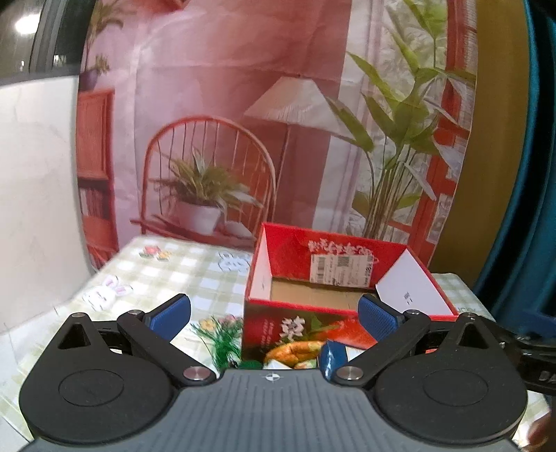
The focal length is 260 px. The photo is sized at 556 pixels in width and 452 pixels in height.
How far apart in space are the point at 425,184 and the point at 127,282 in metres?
0.75

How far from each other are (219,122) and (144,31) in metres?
0.41

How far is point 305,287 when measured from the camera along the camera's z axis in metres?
0.52

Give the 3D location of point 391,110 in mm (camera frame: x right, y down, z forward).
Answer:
(294, -309, 544)

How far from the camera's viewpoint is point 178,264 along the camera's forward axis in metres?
0.54

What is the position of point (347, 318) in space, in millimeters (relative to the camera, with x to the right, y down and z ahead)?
(88, 99, 288)

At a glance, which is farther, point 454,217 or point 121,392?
point 454,217

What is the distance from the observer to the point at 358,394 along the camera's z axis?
0.05 m

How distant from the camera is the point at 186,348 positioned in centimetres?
34.8

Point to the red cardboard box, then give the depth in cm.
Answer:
(333, 274), 51.6 cm

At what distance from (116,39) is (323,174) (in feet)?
2.55

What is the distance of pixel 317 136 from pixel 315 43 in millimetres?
245

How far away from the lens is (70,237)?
2.792 feet

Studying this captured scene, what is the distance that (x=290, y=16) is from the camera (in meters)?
0.47

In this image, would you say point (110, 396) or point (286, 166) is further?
point (286, 166)

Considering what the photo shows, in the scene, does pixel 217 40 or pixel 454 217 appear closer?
pixel 217 40

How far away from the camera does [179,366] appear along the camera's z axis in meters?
0.06

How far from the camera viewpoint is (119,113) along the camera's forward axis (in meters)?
0.63
